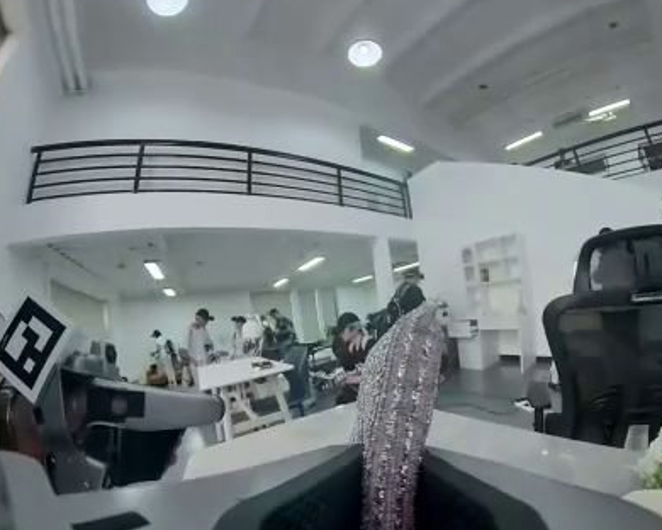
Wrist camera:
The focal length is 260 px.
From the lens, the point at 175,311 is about 14.9 ft away.
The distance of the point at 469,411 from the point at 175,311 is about 16.2 ft.
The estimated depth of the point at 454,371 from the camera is 10.3 ft.
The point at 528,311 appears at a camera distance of 8.9 ft.
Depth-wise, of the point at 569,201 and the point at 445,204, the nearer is the point at 569,201.
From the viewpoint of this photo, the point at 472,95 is 14.3 ft away.
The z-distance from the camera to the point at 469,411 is 6.1 ft.
